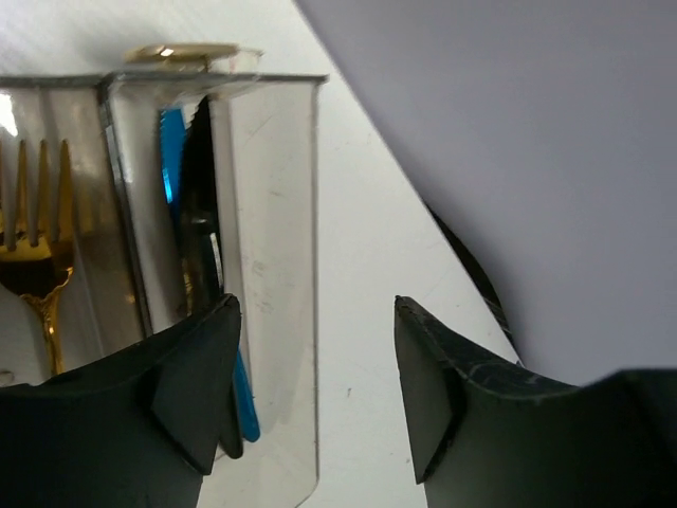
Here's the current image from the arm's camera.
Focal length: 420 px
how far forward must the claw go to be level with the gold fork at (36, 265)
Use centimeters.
1.4 centimeters
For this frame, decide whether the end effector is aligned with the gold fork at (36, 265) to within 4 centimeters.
no
